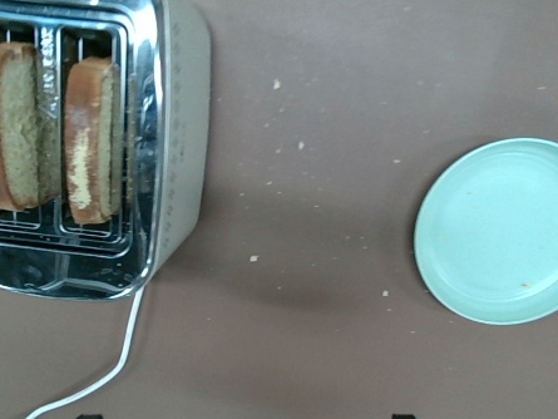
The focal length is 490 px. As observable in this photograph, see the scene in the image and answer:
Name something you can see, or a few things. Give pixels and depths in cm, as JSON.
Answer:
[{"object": "pale green round plate", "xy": [514, 231], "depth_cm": 51.2}]

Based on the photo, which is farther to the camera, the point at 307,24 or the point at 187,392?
the point at 187,392

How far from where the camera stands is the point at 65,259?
1.158 ft

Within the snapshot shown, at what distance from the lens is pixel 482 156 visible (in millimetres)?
491

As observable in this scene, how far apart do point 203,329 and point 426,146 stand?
318 millimetres

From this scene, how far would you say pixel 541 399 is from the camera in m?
0.557

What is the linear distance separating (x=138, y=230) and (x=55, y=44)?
0.133m

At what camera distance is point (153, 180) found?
34.2 centimetres

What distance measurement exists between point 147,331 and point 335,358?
8.74 inches

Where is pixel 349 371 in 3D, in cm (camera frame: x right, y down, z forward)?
(8.2, 19.1, 55.9)

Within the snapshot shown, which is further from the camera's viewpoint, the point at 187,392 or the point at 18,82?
the point at 187,392

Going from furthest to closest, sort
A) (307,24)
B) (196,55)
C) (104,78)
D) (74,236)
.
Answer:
1. (307,24)
2. (196,55)
3. (74,236)
4. (104,78)

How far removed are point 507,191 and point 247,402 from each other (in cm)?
37.9

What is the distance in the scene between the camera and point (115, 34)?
0.320 metres

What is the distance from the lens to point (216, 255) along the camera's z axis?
0.536 m

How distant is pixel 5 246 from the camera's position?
0.352m

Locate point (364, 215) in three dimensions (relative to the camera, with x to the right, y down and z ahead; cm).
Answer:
(9.1, 0.7, 52.0)

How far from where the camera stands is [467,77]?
1.597 feet
